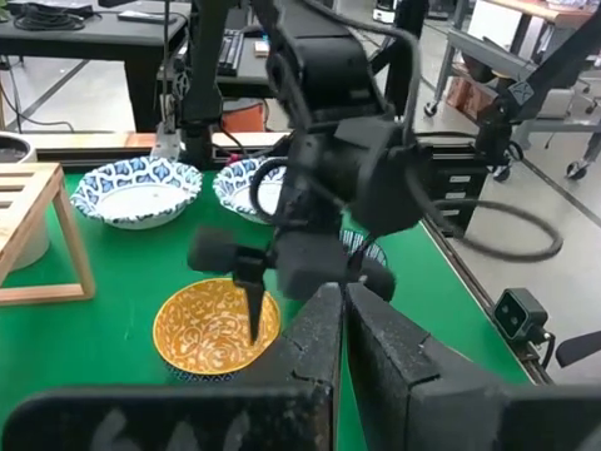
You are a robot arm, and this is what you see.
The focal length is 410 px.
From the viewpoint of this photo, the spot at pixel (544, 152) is 3.16 metres away.
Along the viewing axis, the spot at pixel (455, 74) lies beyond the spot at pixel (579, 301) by 1.79 metres.
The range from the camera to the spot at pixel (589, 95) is 3.27 metres.
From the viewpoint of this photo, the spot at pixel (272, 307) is 0.42 metres away.
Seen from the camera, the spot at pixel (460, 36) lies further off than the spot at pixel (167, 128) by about 2.34 metres.
